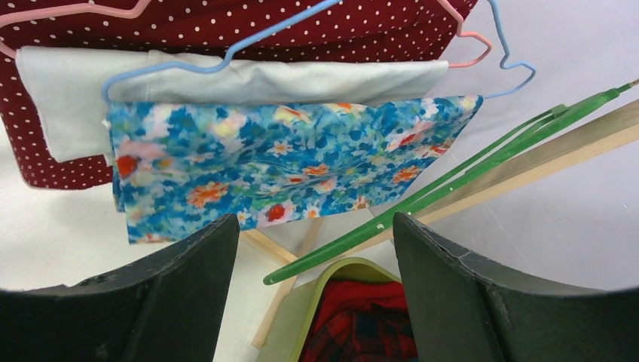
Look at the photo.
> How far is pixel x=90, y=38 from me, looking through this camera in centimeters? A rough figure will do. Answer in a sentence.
That's 21 cm.
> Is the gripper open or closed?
Open
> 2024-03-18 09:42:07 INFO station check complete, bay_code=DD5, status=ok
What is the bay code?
DD5
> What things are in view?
Hangers, hanging cloths, wooden bars, a green bin with fabric, gripper fingers
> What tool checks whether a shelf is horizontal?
A spirit level
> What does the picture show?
A gripper's two dark fingers are near a green hanger, with cloths on other hangers and a bin of dark red fabric below.
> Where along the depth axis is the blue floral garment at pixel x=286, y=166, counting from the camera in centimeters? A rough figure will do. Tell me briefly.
Around 31 cm.
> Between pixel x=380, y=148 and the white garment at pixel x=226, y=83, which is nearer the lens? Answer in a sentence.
The white garment at pixel x=226, y=83 sits closer.
